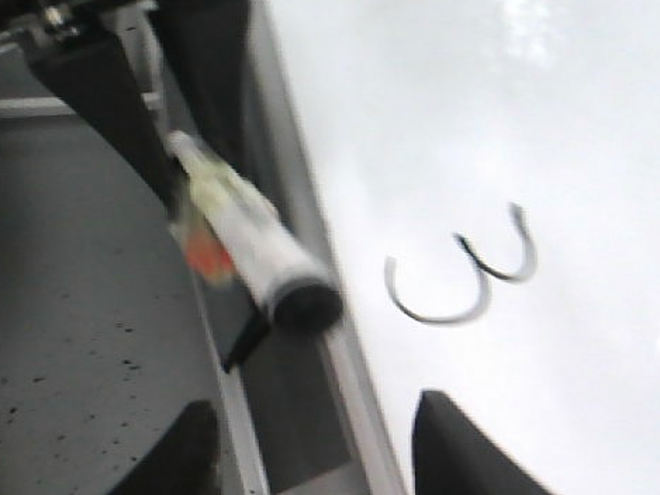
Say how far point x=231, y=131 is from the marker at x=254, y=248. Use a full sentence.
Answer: Measured point to point, point x=231, y=131 and the marker at x=254, y=248 are 7.2 centimetres apart.
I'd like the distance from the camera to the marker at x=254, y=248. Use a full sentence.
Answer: The distance from the camera to the marker at x=254, y=248 is 14.7 centimetres.
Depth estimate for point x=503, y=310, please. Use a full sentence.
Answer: Point x=503, y=310 appears at a camera distance of 32.1 centimetres.
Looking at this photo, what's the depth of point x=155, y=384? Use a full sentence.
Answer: The range from the camera to point x=155, y=384 is 115.4 centimetres.
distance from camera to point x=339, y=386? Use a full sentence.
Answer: The distance between the lens and point x=339, y=386 is 36.0 centimetres.
